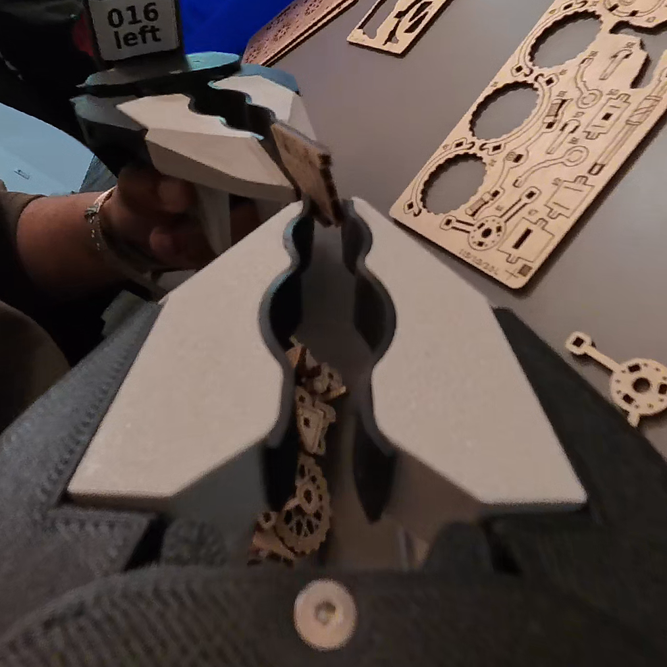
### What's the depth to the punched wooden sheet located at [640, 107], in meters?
0.183 m.

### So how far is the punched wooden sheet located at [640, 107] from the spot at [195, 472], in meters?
0.198 m.

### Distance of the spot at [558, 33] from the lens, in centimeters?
23.0 cm.

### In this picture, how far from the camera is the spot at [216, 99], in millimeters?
206 mm.

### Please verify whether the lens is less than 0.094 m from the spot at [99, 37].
Nope.

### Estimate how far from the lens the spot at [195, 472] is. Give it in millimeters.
70 mm.

